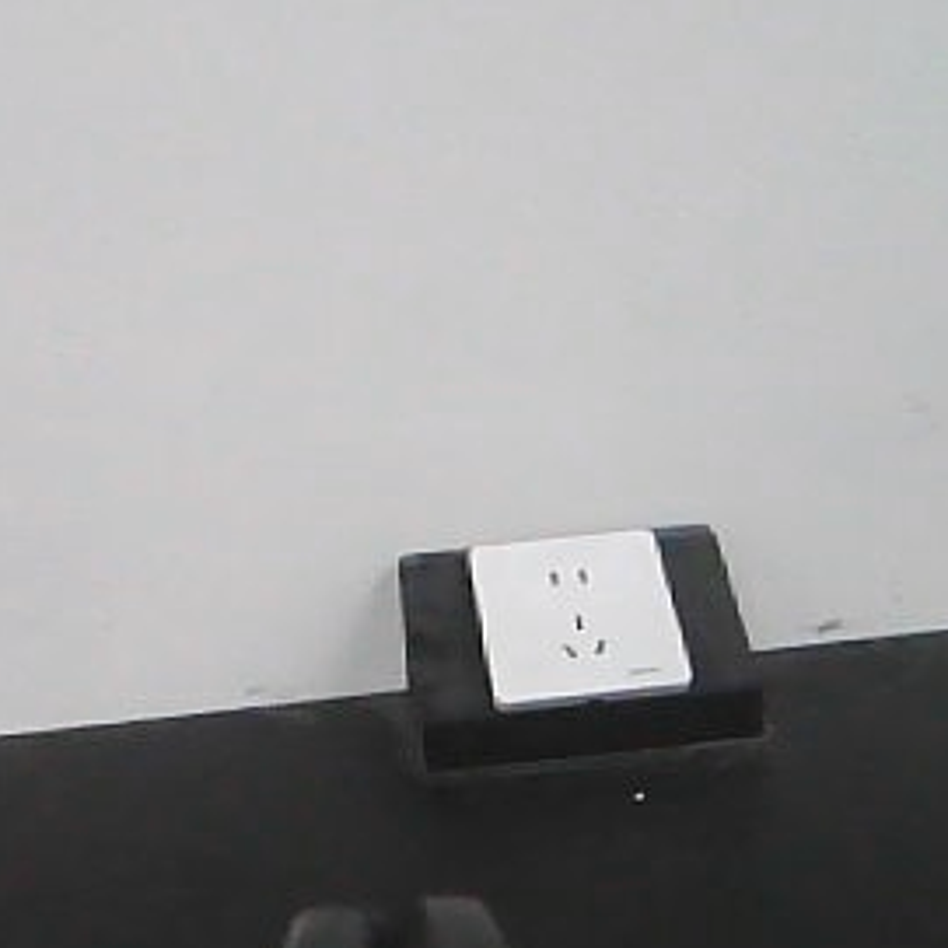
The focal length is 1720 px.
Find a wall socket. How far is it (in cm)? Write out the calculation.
Location: (578, 610)
Endpoints: (482, 630), (673, 608)
Apparent size = √((673 - 482)² + (630 - 608)²) = 192 px
Actual size ≈ 8.6 cm
Distance from the camera = focal length · actual size / apparent size = 1720 · 8.6 / 192 = 77.0 cm
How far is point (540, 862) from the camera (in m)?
0.659
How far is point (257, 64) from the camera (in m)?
0.710
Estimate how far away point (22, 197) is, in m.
0.721
